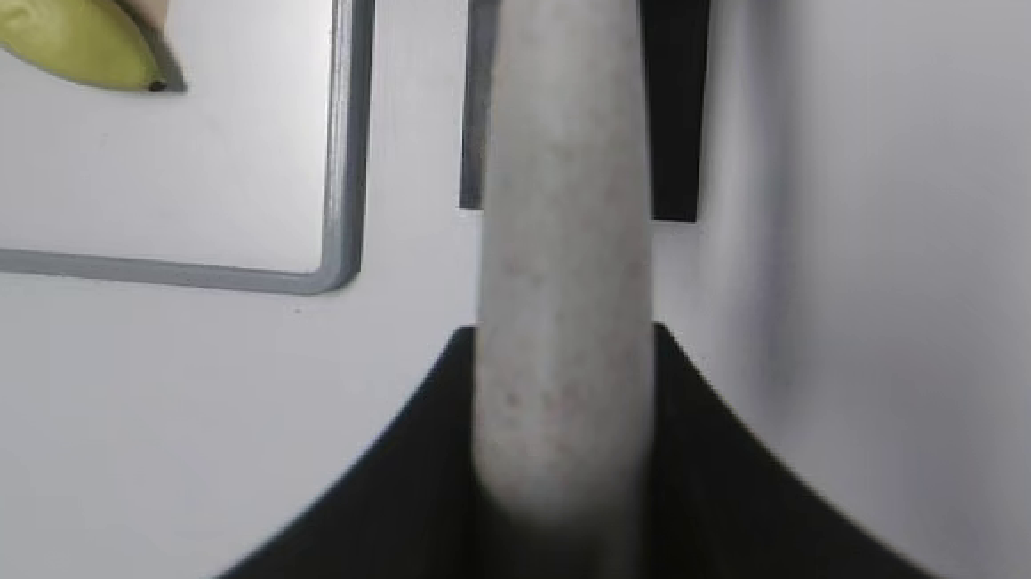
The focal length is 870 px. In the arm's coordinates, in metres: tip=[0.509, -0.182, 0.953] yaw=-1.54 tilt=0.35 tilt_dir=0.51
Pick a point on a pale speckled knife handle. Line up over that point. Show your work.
Pale speckled knife handle: pixel (562, 398)
Going straight down, the gripper lands at: (563, 392)
Error right in the picture ≈ 0.005 m
Error up in the picture ≈ 0.013 m
Picture right, in the arm's axes = (cos(yaw), sin(yaw)) = (cos(-1.54), sin(-1.54)) = (0.031, -1.000)
Picture up, in the arm's axes = (-sin(yaw), cos(yaw)) = (1.000, 0.031)
Move = error right * picture right + error up * picture up = 0.005 * (0.031, -1.000) + 0.013 * (1.000, 0.031) = (0.013, -0.005) m
Target = tip + move = (0.509, -0.182) + (0.013, -0.005) = (0.522, -0.187) m
Distance to move = sqrt(0.013^2 + (-0.005)^2) = 0.014 m
Lined up before the move (within 0.02 m)? 0.014 < 0.02, so yes
